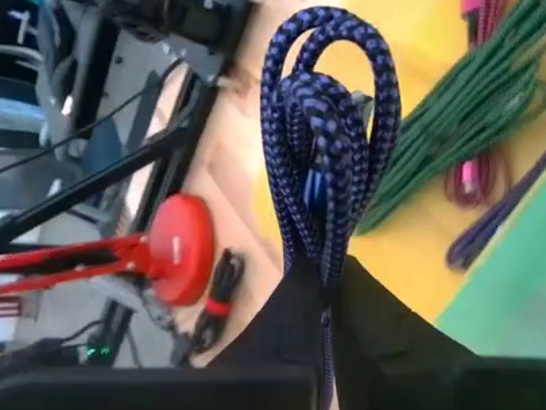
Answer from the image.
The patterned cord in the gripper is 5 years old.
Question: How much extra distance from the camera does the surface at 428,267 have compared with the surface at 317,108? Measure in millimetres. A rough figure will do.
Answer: roughly 214 mm

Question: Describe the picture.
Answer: A black gripper holds a looped purple and black cord above a cluttered work surface with more bundled cords and a red round object.

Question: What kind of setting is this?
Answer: A cluttered workbench or workshop

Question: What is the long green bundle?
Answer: It is a bundle of green cord.

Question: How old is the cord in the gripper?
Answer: 5 years old

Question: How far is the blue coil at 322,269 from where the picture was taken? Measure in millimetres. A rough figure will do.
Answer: roughly 94 mm

